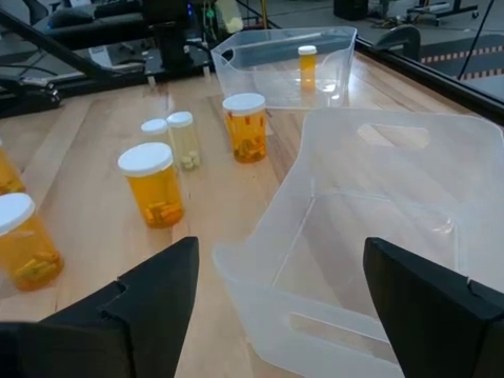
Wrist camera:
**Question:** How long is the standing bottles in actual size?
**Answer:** Estimated 0.075 metres.

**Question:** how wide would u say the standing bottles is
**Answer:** 0.039 metres wide.

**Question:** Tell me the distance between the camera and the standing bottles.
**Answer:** It's 0.280 metres away.

